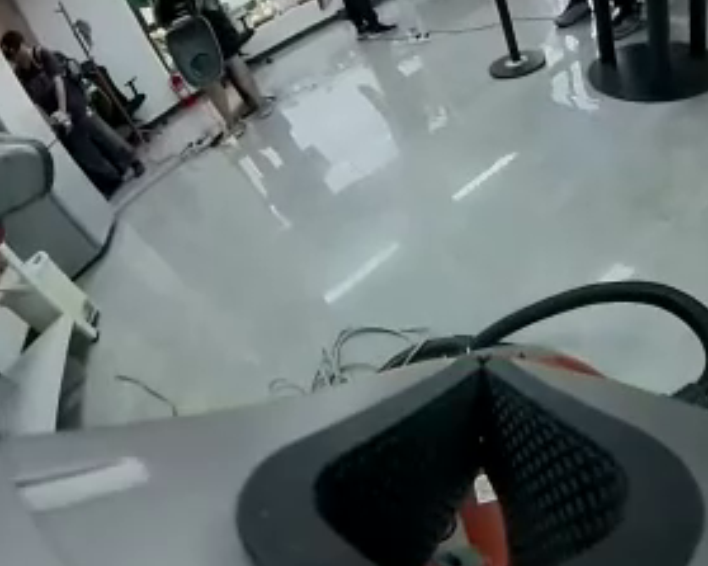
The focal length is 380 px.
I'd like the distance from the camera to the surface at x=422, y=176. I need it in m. 1.229
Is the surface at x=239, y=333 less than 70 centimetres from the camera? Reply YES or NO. NO
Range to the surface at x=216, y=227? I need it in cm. 174.3
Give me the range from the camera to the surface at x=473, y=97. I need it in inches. 55.5
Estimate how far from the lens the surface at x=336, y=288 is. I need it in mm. 1111
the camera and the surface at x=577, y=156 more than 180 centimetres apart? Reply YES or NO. NO
